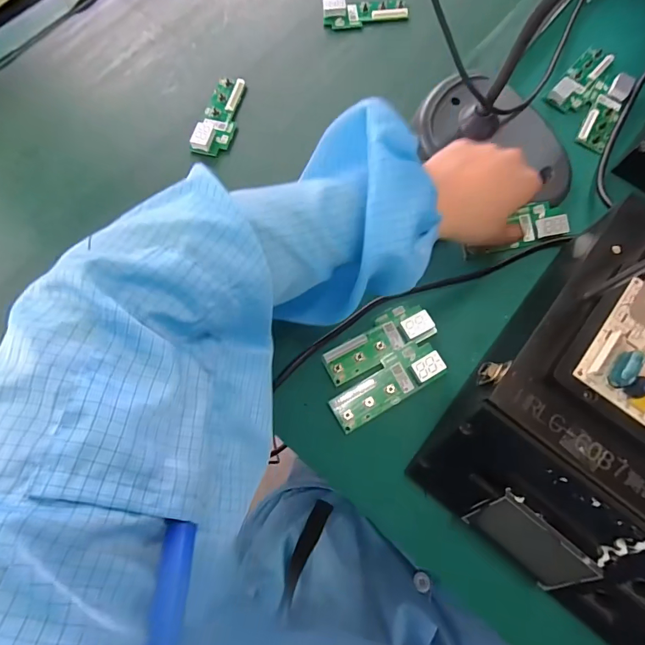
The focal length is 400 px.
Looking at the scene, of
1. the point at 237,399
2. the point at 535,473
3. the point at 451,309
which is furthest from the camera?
the point at 451,309

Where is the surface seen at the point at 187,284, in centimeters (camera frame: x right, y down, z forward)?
(-6.5, -1.8, 19.2)

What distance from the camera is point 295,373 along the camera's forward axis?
1.117ft

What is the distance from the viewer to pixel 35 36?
18.95 inches

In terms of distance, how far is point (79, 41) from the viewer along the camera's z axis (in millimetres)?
464

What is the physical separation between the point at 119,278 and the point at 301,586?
16.41 inches

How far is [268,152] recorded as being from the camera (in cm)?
42.2

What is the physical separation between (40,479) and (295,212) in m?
0.16

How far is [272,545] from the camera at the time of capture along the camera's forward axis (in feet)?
1.53

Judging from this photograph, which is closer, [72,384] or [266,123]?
[72,384]

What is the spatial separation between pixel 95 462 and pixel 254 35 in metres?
0.50

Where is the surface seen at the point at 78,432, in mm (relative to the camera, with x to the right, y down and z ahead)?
(-90, 41, 146)

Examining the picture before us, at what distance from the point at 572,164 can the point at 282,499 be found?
0.50 meters

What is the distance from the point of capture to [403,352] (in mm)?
341

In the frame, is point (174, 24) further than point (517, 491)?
Yes

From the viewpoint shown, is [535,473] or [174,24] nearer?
[535,473]

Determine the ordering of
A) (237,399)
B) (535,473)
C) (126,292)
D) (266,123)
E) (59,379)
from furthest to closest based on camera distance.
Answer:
(266,123) → (535,473) → (237,399) → (126,292) → (59,379)

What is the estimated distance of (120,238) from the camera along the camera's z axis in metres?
0.20

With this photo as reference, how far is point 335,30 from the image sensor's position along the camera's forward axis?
465 mm

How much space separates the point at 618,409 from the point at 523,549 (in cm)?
11.7

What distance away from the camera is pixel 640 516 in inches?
9.14

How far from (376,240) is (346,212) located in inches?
1.08

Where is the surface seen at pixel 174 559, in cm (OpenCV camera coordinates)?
(-5.8, 9.3, 15.6)
